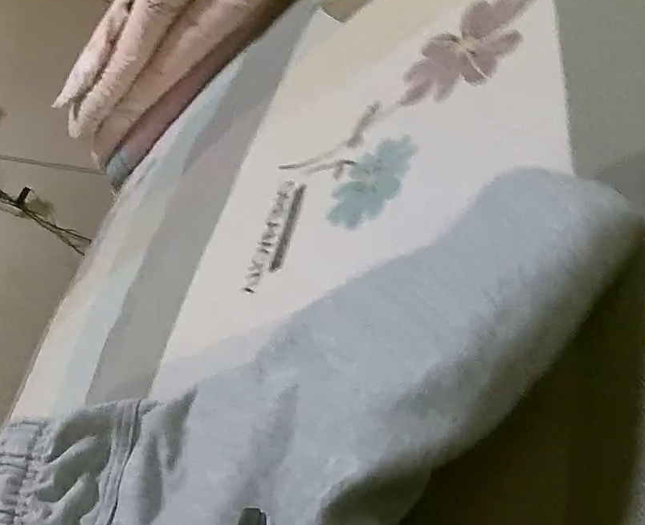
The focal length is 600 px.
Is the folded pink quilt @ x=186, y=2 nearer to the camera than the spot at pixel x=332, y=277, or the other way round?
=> spot at pixel x=332, y=277
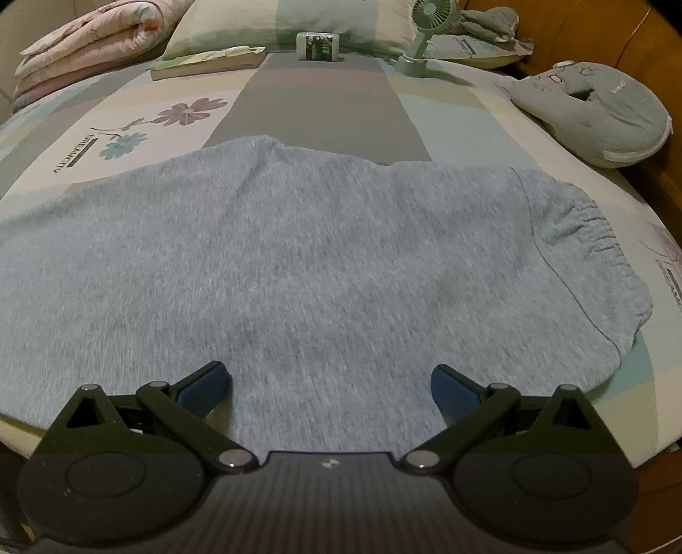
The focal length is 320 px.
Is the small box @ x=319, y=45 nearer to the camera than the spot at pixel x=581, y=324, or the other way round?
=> spot at pixel x=581, y=324
